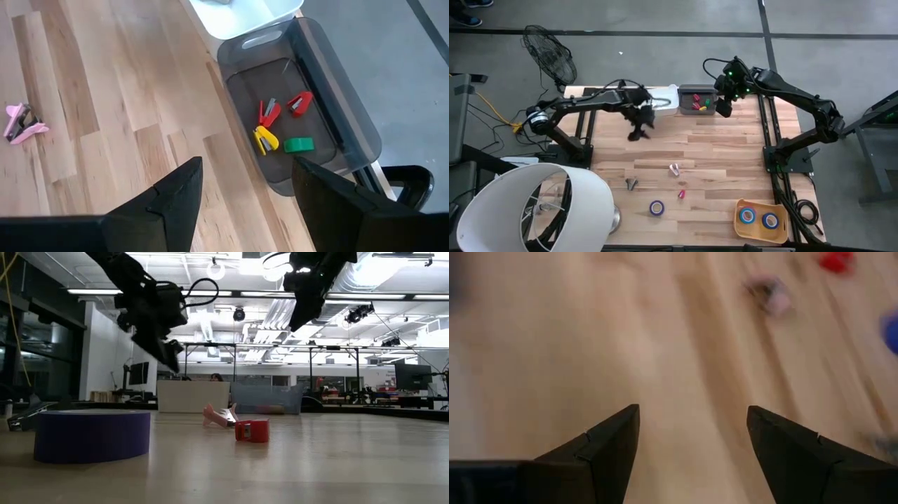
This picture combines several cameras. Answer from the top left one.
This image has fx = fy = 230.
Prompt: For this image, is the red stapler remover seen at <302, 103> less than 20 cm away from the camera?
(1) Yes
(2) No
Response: 2

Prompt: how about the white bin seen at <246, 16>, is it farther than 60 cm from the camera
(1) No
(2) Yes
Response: 1

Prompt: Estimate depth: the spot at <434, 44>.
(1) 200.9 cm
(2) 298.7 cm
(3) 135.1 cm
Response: 3

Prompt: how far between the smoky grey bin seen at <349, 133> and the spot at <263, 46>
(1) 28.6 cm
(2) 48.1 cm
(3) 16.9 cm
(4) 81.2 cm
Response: 3

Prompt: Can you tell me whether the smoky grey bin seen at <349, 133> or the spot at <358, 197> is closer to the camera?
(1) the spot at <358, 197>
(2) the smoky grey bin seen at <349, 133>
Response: 1

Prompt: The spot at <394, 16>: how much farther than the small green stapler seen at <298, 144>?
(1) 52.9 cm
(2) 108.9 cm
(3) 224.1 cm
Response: 2

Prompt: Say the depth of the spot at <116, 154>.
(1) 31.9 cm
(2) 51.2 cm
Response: 1

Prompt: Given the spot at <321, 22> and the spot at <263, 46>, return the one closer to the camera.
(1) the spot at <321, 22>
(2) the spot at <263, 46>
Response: 2

